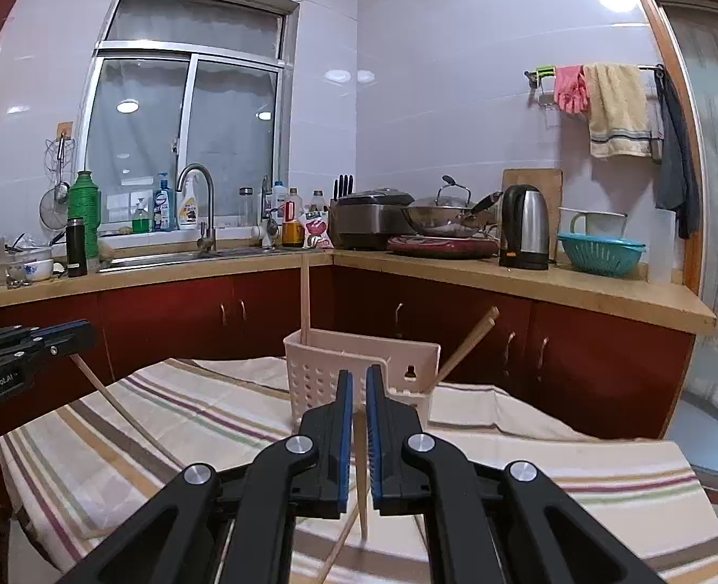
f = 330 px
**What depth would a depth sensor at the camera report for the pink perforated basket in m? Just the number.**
0.388

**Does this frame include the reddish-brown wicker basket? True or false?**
False

